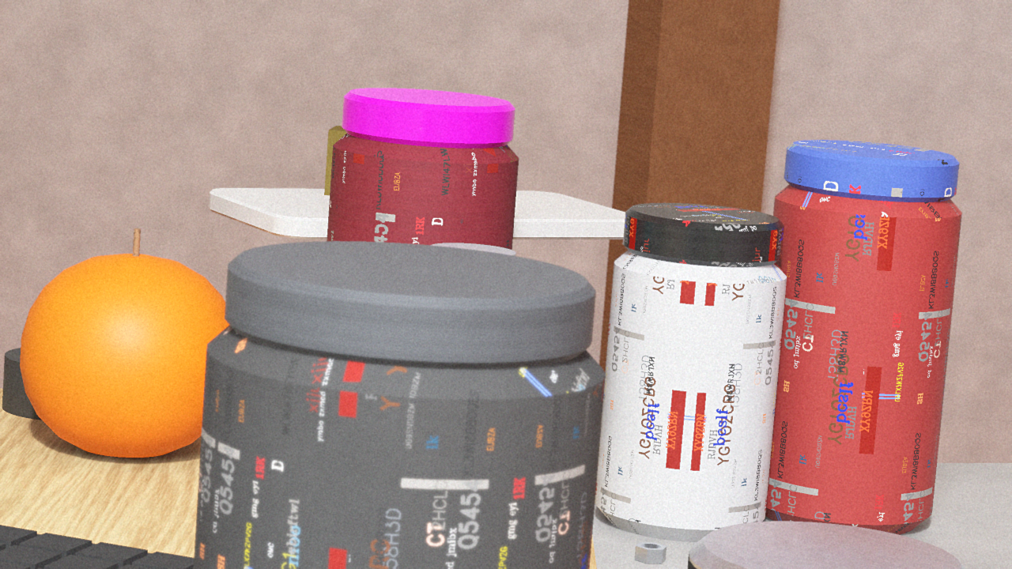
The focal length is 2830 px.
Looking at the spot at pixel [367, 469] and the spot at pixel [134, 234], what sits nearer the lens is the spot at pixel [367, 469].
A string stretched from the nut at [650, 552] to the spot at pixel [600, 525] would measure 5 cm.
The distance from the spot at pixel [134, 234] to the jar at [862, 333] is 27 cm.
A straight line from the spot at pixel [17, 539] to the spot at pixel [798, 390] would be 30 cm long.
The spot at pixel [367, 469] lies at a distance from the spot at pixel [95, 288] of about 47 cm.
